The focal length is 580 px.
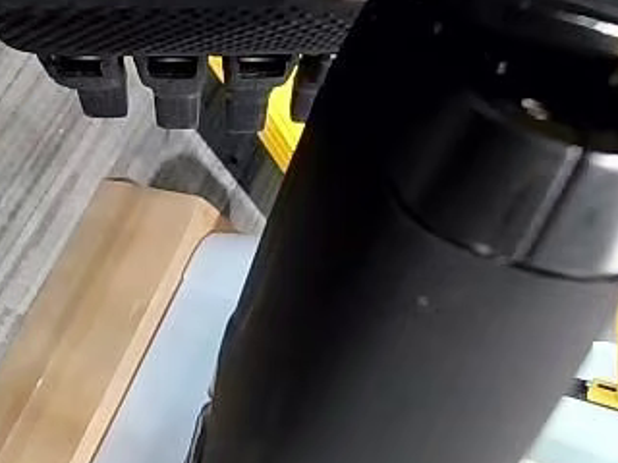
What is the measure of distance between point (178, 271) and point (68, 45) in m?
0.525

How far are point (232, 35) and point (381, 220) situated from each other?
0.157ft

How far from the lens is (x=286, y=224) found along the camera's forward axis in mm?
62

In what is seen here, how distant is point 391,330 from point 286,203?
1.6cm

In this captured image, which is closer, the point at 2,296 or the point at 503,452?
the point at 503,452

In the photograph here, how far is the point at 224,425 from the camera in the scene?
0.238 feet

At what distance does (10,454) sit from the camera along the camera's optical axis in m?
0.557

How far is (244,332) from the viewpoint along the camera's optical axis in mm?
69

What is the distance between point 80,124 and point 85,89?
617 millimetres

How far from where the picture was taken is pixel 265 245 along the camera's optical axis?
0.218 ft

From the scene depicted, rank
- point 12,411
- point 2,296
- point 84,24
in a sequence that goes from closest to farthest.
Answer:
1. point 84,24
2. point 12,411
3. point 2,296

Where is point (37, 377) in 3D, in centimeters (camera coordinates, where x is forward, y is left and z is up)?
(58.6, 27.9, -15.2)

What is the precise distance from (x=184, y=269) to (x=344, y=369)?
55.7 centimetres

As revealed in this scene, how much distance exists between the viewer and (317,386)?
62 mm

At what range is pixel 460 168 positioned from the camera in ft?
0.162

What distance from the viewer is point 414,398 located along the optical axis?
6.0cm

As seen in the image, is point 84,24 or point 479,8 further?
point 84,24

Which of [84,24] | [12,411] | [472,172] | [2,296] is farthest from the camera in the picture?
[2,296]

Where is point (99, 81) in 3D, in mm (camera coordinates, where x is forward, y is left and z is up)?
(139, 53, 38)

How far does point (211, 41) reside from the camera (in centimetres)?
9.0

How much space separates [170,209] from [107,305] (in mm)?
121

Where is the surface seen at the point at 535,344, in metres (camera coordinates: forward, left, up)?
(0.058, -0.020, -0.010)

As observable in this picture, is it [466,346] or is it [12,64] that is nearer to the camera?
[466,346]
